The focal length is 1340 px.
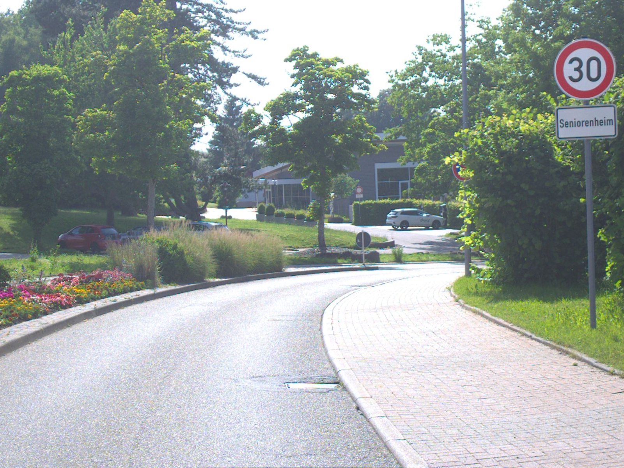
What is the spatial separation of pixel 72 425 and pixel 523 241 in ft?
44.0

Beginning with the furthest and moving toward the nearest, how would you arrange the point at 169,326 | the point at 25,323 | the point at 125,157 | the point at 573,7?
the point at 125,157 > the point at 573,7 > the point at 169,326 > the point at 25,323

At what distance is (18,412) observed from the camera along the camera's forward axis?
10.6 metres

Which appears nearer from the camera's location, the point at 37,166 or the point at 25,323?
the point at 25,323

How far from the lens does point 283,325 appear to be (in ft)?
63.5

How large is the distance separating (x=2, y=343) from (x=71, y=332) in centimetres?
276

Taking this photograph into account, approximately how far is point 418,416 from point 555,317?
21.4 ft

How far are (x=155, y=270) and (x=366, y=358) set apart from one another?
47.0 ft

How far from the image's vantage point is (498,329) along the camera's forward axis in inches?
639

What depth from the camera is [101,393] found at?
11771 millimetres

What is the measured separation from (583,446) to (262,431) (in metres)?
2.41

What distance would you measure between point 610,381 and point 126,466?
15.0 ft

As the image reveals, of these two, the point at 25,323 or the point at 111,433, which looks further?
the point at 25,323

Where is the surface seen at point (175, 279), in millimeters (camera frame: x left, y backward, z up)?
(3043, -29725, -995)

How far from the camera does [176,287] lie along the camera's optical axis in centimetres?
2796

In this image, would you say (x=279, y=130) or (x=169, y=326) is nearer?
(x=169, y=326)

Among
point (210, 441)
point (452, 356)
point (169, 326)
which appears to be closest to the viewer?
point (210, 441)

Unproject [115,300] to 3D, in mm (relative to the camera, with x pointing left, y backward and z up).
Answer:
(3449, -23430, -1164)

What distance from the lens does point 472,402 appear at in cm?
1070

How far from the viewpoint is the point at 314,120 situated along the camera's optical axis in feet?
193

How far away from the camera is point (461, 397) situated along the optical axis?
11034 mm

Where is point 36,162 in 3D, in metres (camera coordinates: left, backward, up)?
(13.54, -65.54, 3.52)

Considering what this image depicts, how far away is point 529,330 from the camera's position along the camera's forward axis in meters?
15.4
